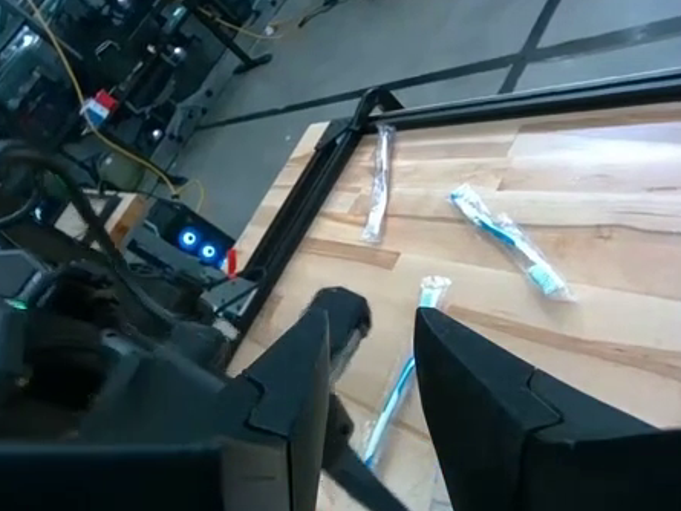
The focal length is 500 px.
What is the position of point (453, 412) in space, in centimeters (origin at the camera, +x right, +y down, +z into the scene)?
(1.9, 2.6, 8.3)

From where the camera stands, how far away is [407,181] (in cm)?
62.6

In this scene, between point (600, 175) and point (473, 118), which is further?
point (473, 118)

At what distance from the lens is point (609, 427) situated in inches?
2.34

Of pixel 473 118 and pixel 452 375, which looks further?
pixel 473 118

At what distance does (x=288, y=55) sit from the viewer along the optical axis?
4174 mm

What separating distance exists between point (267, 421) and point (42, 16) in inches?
175.84

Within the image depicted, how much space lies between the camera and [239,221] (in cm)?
307.3

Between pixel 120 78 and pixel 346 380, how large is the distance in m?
4.03

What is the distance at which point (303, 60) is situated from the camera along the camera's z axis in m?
3.89

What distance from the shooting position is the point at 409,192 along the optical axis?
612 millimetres

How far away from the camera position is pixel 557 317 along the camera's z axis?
0.40 meters

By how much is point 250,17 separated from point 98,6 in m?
1.68

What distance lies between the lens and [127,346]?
0.614ft

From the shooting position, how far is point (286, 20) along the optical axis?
472.4 centimetres

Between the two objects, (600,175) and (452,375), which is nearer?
(452,375)

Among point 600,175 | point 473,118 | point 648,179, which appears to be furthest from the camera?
point 473,118

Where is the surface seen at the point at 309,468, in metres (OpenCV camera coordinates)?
(-0.005, 0.033, 0.076)

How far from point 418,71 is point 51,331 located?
261.5 cm

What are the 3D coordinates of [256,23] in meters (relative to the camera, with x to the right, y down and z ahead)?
(-0.864, -2.378, 5.053)

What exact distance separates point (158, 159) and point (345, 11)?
7.049 feet

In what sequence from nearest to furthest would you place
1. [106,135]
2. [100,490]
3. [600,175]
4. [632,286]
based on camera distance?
[100,490], [632,286], [600,175], [106,135]

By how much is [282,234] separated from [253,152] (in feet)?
9.71
